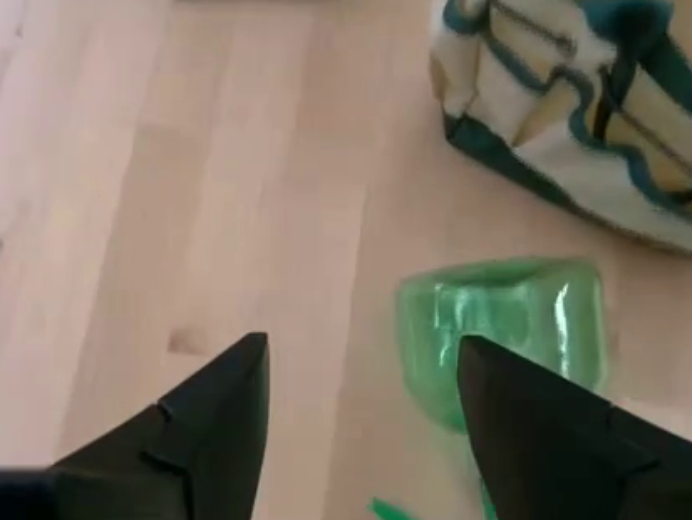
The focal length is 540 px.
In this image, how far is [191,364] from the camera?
28.0cm

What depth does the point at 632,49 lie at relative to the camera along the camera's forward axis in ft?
0.56

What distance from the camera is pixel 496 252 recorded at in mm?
298

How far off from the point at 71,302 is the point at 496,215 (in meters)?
0.24

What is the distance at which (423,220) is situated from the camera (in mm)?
303

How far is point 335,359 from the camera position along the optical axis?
0.925ft

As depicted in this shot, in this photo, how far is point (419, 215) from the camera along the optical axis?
0.996 ft

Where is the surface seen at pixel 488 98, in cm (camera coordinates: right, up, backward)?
(6.6, 7.5, -25.7)

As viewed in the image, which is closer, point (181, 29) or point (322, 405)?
point (322, 405)

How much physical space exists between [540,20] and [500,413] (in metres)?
0.16

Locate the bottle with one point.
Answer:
[506,331]

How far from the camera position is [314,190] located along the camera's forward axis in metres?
0.31

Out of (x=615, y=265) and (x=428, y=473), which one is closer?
(x=428, y=473)

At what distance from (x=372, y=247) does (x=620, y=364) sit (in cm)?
14.0

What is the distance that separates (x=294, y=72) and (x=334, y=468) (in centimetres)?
22.6

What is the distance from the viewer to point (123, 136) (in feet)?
1.04

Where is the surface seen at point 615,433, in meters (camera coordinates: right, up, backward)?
(0.033, -0.021, -0.067)

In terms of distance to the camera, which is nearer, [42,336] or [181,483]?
[181,483]
